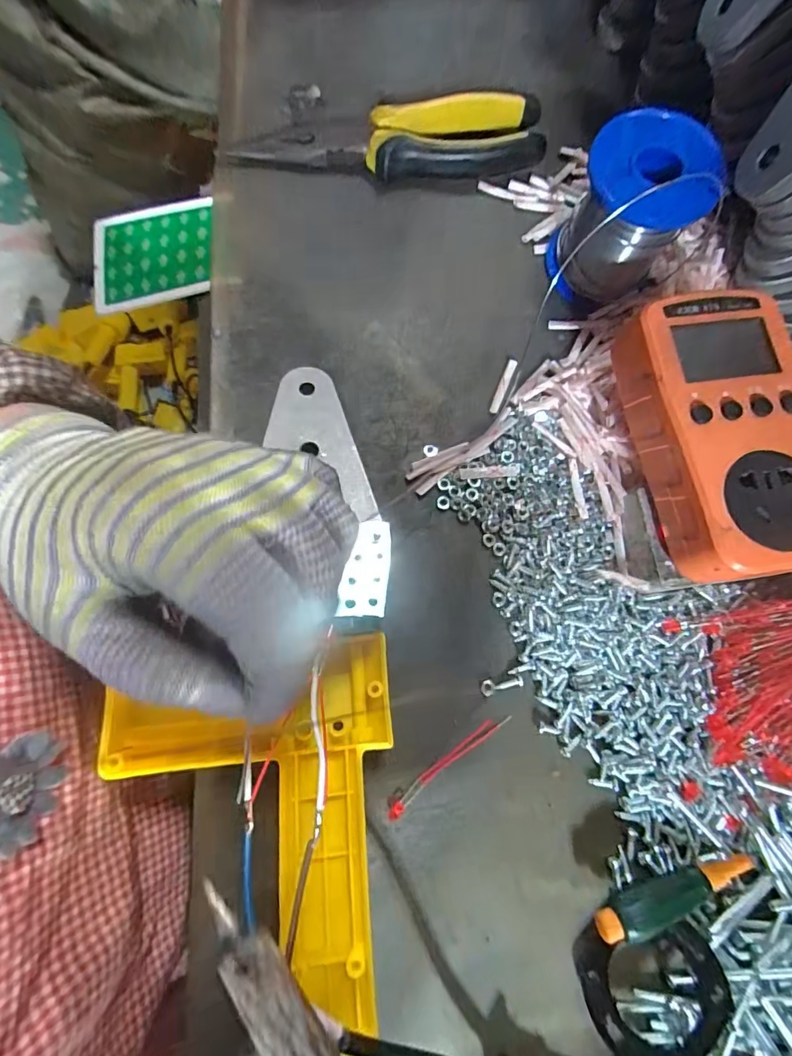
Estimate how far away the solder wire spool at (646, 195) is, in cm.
23.3
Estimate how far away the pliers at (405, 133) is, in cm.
26.8
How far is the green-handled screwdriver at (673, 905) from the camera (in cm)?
20.0
